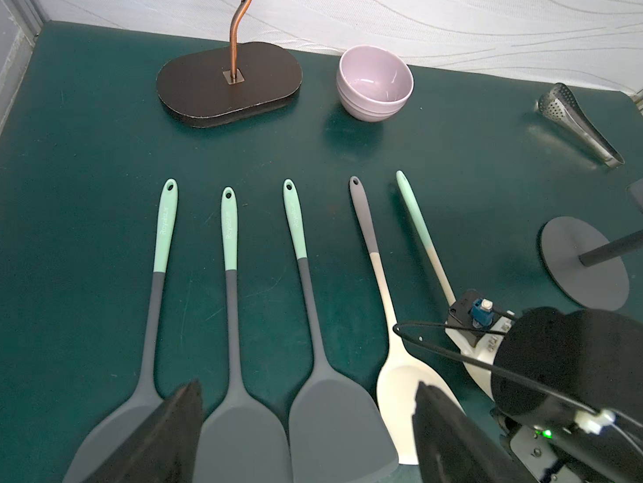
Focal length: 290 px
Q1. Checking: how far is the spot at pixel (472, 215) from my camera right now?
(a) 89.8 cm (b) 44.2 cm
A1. b

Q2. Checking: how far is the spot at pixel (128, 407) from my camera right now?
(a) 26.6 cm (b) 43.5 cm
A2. a

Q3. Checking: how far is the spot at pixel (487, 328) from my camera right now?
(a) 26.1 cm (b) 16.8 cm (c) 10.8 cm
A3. a

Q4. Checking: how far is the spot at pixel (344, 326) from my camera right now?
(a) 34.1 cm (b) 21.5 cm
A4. a

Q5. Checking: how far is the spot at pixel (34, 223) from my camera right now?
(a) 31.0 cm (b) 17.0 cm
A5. a

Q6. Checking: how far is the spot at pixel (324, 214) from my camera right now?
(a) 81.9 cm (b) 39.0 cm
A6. b

